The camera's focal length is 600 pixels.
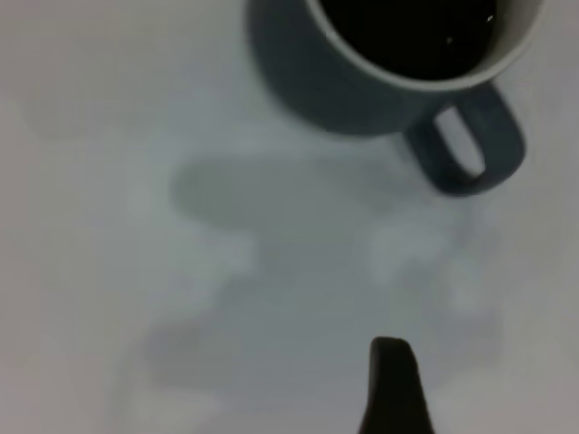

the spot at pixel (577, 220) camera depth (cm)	30.0
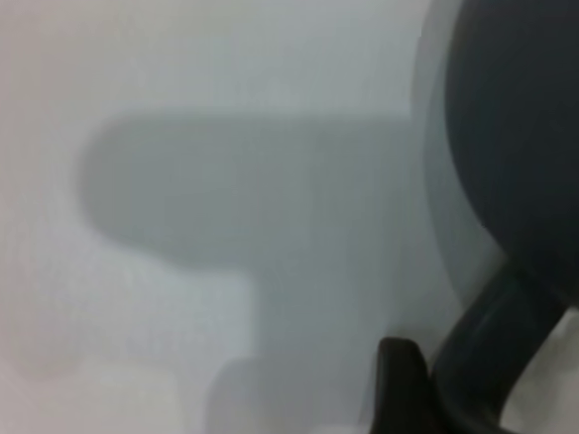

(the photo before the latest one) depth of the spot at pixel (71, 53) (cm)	25.3
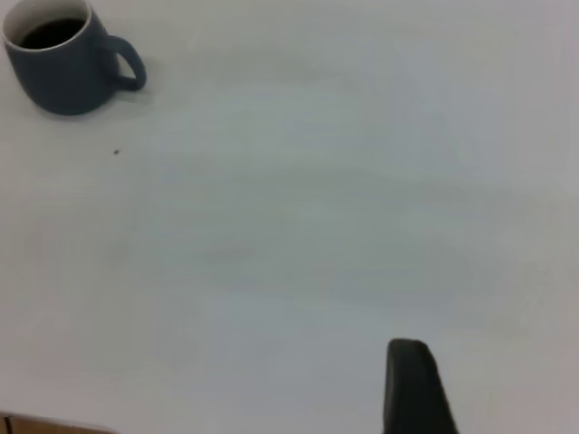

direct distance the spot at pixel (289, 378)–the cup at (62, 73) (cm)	32.9
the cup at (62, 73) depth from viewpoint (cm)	53.7
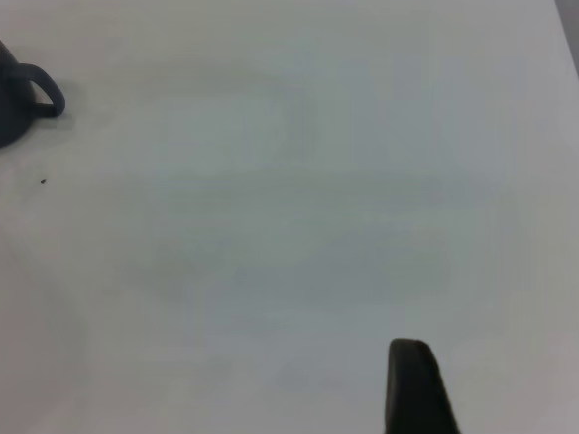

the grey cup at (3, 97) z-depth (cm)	53.3
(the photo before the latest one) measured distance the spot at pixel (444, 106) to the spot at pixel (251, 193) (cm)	20.9
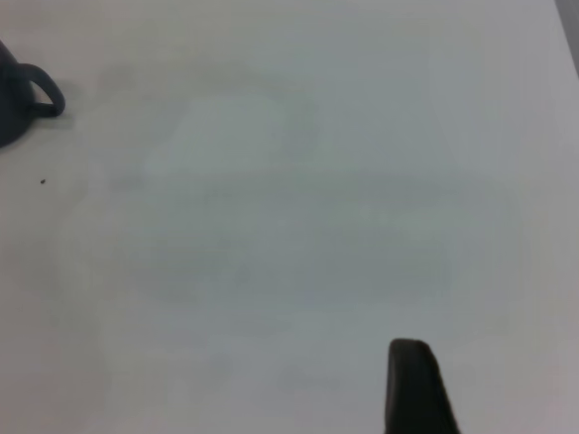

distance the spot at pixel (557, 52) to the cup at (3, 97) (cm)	54.1
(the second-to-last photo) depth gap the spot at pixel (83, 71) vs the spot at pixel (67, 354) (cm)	13.7
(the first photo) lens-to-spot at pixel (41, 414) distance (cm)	25.2
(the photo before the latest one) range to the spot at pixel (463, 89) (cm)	60.4
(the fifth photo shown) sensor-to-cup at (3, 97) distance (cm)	53.3
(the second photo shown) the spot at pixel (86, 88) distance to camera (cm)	12.3
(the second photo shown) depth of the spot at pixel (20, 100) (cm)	12.0
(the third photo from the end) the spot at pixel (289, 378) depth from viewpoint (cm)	46.3
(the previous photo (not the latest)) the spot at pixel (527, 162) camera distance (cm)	56.3
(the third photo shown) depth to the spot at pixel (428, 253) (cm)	51.3
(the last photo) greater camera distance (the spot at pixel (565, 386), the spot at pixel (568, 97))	spot at pixel (568, 97)
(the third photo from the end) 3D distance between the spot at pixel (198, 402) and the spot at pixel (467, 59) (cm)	42.1
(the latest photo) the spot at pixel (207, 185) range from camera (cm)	54.6
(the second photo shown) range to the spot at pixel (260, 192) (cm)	13.3
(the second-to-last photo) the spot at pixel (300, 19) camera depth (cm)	64.9
